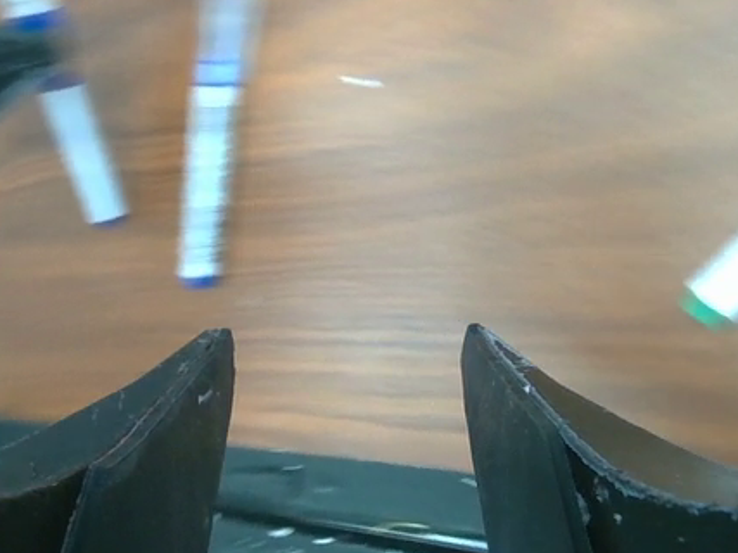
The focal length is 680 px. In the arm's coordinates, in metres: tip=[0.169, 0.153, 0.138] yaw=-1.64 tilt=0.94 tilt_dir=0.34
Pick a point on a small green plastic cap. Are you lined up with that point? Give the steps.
Small green plastic cap: at (707, 315)
Spot straight below the gripper: (507, 298)
Gap right in the picture ≈ 0.069 m
Gap up in the picture ≈ -0.003 m
Picture right, in the arm's axes = (cos(yaw), sin(yaw)) = (cos(-1.64), sin(-1.64)) = (-0.069, -0.998)
Picture up, in the arm's axes = (-sin(yaw), cos(yaw)) = (0.998, -0.069)
Move = gap right × picture right + gap up × picture up = 0.069 × (-0.069, -0.998) + (-0.003) × (0.998, -0.069) = (-0.008, -0.069) m
New position = tip + move = (0.169, 0.153) + (-0.008, -0.069) = (0.161, 0.084) m
Length of the move = √((-0.008)² + (-0.069)²) = 0.069 m
Lined up (within 0.02 m)? 0.069 ≥ 0.02, so no
